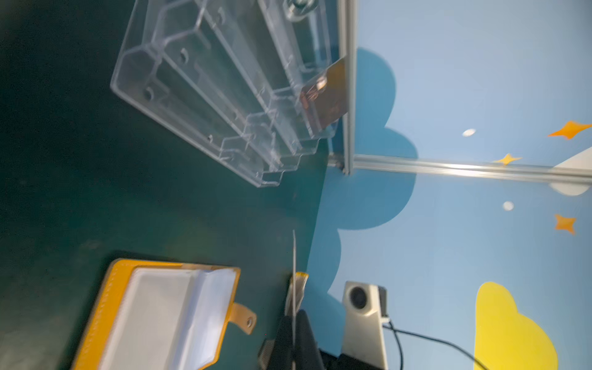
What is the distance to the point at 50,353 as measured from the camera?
0.354 feet

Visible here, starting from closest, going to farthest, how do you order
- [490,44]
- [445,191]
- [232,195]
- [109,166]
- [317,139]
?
[109,166] → [232,195] → [317,139] → [490,44] → [445,191]

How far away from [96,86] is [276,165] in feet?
0.634

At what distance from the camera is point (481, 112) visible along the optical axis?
0.517 metres

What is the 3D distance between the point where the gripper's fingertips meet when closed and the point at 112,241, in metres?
0.121

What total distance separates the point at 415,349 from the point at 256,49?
78.9 centimetres

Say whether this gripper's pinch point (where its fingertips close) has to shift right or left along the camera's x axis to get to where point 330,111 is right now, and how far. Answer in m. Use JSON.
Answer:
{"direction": "right", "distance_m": 0.049}

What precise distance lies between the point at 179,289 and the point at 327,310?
0.626 meters

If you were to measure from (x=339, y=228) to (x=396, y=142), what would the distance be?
338 millimetres

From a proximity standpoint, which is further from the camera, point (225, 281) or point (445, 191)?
point (445, 191)

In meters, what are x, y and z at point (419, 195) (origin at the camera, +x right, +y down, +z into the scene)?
(0.457, -0.033, 0.737)

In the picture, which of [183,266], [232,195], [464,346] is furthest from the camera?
[464,346]

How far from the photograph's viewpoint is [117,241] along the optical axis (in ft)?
0.436

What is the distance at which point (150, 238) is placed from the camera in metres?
0.154

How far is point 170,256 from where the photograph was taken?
17.3 centimetres

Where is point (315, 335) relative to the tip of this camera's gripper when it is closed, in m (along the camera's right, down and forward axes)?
(0.082, 0.350, 0.597)

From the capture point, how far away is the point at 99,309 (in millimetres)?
125

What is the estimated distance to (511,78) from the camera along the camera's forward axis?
42.9cm

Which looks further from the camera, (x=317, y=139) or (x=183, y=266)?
(x=317, y=139)

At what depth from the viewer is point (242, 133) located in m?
0.205

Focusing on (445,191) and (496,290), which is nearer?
(496,290)

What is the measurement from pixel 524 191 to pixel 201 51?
961 millimetres

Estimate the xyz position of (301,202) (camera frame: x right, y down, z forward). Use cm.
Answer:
(2.4, -0.7, 52.4)

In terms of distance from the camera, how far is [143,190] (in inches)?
5.69

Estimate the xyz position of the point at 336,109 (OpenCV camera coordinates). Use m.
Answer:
(0.057, -0.113, 0.258)

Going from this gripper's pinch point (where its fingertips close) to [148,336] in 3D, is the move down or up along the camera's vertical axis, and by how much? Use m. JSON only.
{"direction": "down", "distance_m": 0.040}

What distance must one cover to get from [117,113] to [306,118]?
176mm
